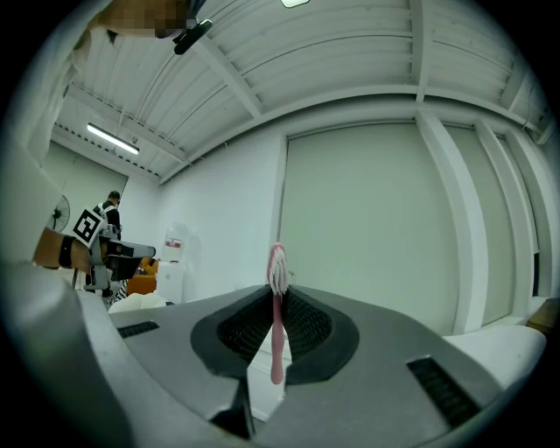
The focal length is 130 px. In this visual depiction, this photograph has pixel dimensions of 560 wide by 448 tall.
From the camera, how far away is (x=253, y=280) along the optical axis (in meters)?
1.058

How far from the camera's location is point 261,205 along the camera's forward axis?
1.216 metres

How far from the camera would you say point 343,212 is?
1032 mm

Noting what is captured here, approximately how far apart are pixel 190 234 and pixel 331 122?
2.333 meters

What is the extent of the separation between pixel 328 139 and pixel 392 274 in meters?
1.420

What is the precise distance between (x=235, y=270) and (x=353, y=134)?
72.44 inches

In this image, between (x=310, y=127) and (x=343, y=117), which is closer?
(x=343, y=117)

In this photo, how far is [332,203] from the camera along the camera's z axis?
1.093 metres

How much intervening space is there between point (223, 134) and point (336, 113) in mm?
1530

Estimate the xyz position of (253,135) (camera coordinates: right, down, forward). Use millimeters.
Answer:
(-372, -1196, 1608)

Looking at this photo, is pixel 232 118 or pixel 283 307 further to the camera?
pixel 232 118

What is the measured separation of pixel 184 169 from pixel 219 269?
2651 mm

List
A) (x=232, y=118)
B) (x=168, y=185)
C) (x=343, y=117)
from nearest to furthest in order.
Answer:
(x=343, y=117)
(x=232, y=118)
(x=168, y=185)

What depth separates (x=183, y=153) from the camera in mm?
2130

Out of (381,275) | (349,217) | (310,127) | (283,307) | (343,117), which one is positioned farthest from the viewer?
(310,127)

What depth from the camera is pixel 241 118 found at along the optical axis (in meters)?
1.513

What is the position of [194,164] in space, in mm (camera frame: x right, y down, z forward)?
(-1743, -1183, 2291)

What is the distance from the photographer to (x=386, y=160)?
37.49 inches

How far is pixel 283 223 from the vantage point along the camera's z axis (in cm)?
125.2

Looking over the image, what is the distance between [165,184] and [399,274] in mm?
5032

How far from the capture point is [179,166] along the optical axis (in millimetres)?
2338

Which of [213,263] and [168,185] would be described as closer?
[213,263]

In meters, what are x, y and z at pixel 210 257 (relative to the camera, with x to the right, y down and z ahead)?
(-0.791, 0.403, 1.369)
